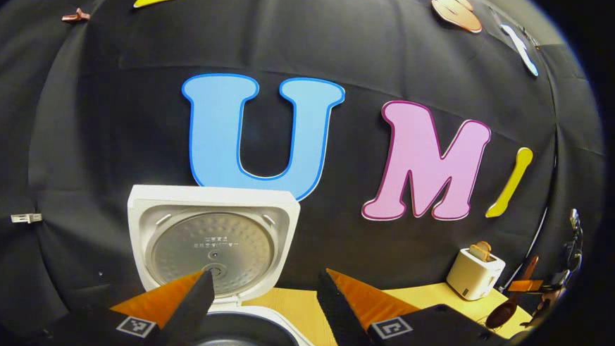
Hey, which is nearer the camera, the spot at pixel (244,44) or the spot at pixel (325,249)? Answer in a sentence.

The spot at pixel (244,44) is the nearer one.

Depth check: is the spot at pixel (400,178) in front of the spot at pixel (299,270) from the camera's point of view?

yes

What distance separates the spot at pixel (110,68) from the camera? Answer in a sentence.

It's about 34.7 centimeters away.

the spot at pixel (380,53) further than 100 centimeters from cam

no

In this image, is the spot at pixel (320,57) over 100 centimeters away from the camera?

no

